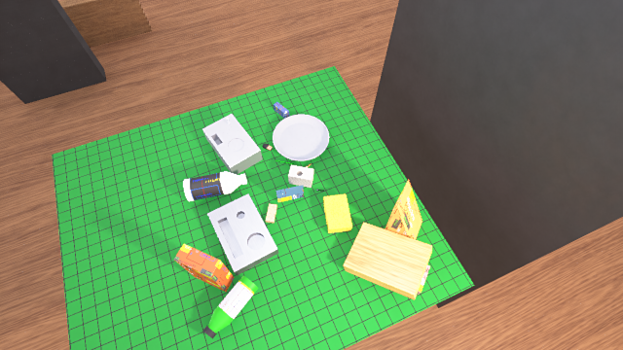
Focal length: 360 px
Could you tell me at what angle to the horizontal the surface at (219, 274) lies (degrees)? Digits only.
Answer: 90
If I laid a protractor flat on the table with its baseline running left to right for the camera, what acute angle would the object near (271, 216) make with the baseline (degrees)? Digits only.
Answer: 82
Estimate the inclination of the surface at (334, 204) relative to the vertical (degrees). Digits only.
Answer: 90
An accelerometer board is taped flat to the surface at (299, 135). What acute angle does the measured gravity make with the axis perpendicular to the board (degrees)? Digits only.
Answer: 0
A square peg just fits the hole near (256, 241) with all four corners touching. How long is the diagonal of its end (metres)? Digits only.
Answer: 0.047
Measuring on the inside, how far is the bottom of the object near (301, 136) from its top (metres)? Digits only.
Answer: 0.017
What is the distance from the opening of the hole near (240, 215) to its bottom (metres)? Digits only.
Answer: 0.016
